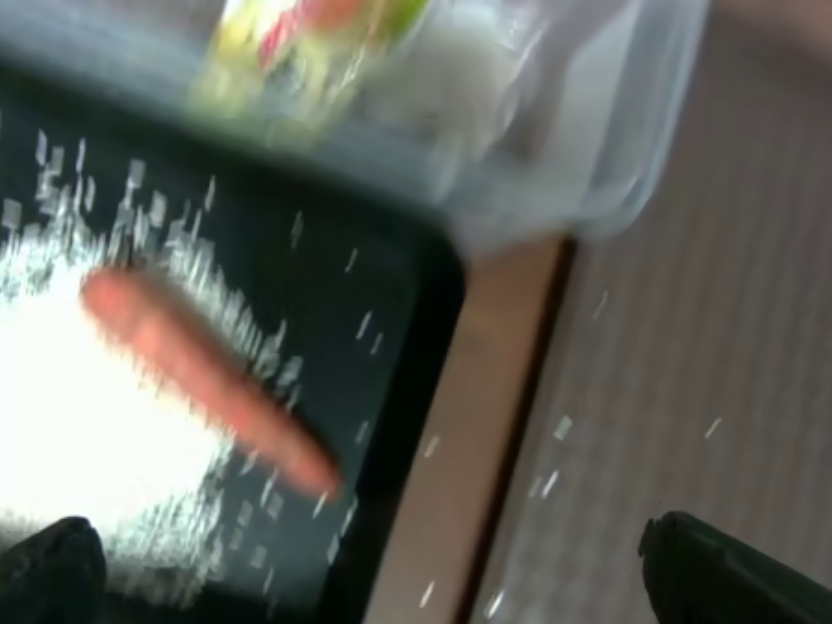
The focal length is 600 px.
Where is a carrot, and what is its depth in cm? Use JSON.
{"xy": [136, 312], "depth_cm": 22.2}
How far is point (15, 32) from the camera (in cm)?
19.1
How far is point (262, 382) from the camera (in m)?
0.255
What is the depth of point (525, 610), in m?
0.267
